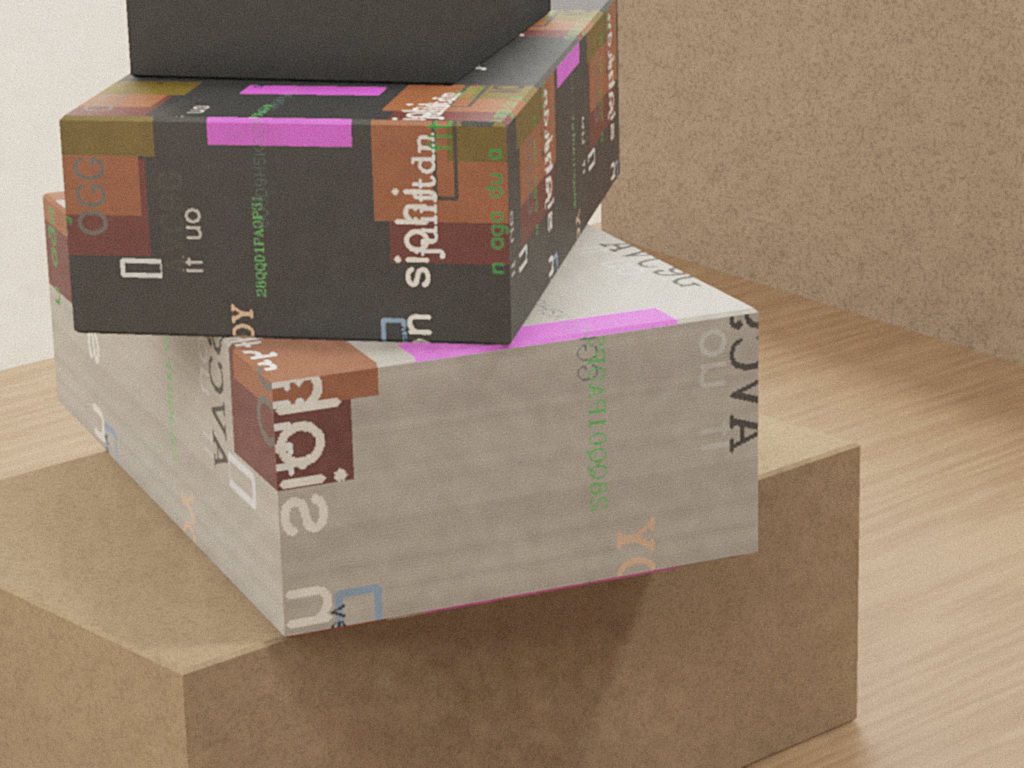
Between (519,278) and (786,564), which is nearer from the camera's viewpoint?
(519,278)

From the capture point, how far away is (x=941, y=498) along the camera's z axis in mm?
817

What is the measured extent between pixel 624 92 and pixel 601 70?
44.1 centimetres

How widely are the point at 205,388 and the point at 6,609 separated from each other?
6.0 centimetres

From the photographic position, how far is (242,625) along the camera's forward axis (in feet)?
1.820

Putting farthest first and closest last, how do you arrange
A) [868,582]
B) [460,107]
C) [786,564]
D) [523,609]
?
[868,582], [786,564], [523,609], [460,107]

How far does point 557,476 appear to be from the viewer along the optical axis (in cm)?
56.1

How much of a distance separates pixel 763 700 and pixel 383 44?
0.179 meters

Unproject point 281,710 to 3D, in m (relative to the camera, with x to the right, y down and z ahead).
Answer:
(-0.044, 0.062, 0.552)

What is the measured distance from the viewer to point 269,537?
54.7 cm

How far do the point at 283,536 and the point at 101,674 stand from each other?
4.8 cm

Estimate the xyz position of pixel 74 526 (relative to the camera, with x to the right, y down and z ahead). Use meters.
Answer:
(-0.092, 0.030, 0.611)

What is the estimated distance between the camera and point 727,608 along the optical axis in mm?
633

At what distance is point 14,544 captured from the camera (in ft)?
1.971

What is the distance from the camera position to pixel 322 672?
557mm

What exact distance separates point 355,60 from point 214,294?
5.6 cm

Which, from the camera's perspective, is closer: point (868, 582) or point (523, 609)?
point (523, 609)

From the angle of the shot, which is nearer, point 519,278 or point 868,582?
point 519,278

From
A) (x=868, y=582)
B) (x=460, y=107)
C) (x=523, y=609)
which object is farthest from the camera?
(x=868, y=582)

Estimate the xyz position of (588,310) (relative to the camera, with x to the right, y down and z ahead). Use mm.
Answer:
(15, -15, 570)

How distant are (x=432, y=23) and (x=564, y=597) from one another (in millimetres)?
122

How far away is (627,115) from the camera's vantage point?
3.566 feet

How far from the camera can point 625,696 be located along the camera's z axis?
617mm
